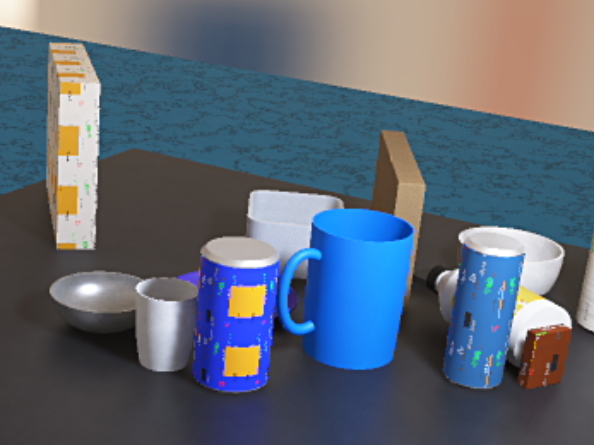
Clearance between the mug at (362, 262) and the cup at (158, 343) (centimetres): 7.0
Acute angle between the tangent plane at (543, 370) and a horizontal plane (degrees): 90
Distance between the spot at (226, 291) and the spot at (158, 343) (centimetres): 9.1
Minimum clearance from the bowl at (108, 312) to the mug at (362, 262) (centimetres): 12.1
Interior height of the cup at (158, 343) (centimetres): 6.6
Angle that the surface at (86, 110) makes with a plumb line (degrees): 0
